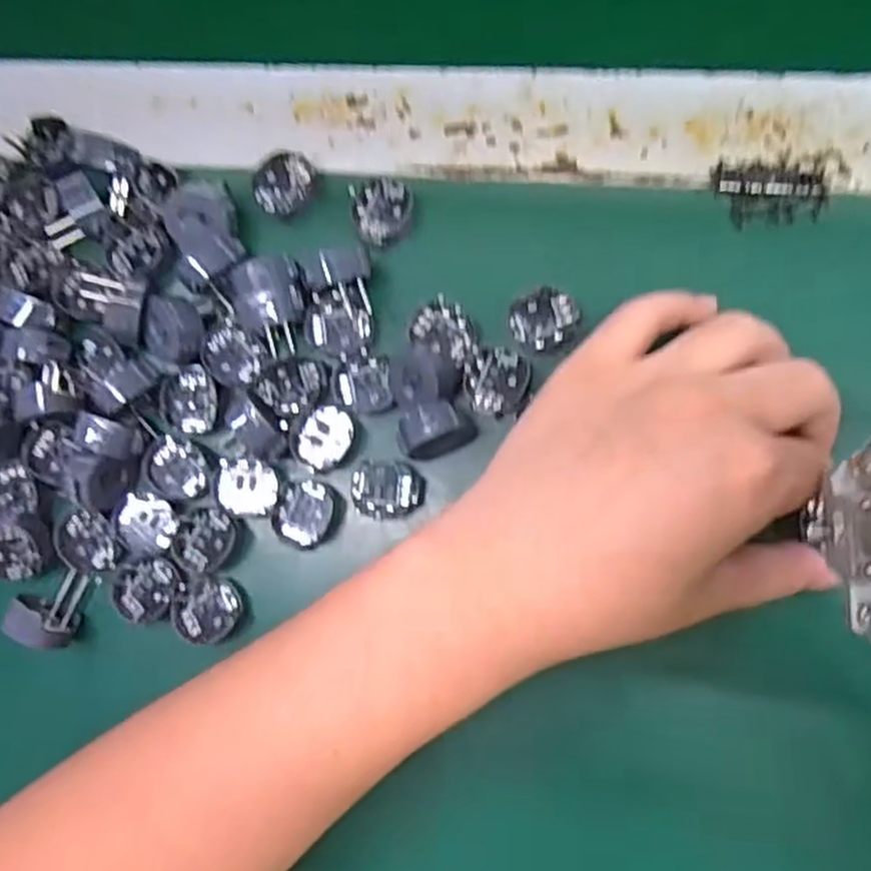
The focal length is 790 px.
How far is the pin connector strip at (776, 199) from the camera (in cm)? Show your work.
Opposite edges: (712, 192), (828, 196)
Physical size ≈ 4.7 cm
Size in the image = √((828 - 712)² + (196 - 192)²) = 116 px
Depth = focal length · physical size / size in the image = 790 · 4.7 / 116 = 32.0 cm
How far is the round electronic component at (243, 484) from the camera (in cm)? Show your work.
Opposite edges: (213, 488), (280, 488)
Physical size ≈ 2.8 cm
Size in the image = 280 - 213 = 67 px
Depth = focal length · physical size / size in the image = 790 · 2.8 / 67 = 33.0 cm
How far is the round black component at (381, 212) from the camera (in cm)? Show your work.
Opposite edges: (381, 177), (381, 248)
Physical size ≈ 3.0 cm
Size in the image = 248 - 177 = 71 px
Depth = focal length · physical size / size in the image = 790 · 3.0 / 71 = 33.4 cm
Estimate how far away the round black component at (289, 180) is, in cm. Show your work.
Opposite edges: (286, 150), (285, 219)
Physical size ≈ 3.0 cm
Size in the image = √((286 - 285)² + (219 - 150)²) = 69 px
Depth = focal length · physical size / size in the image = 790 · 3.0 / 69 = 34.3 cm
